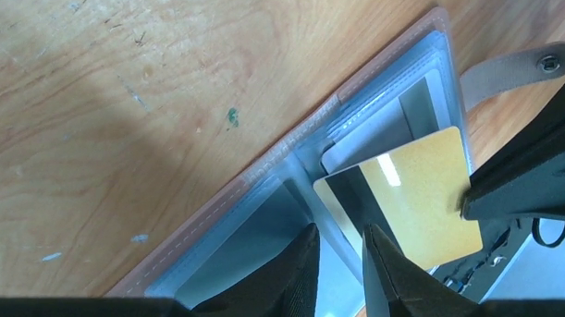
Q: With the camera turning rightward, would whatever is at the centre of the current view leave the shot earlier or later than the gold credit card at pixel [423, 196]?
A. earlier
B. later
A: A
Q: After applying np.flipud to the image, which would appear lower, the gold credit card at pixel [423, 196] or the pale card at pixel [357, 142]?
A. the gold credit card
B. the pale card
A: B
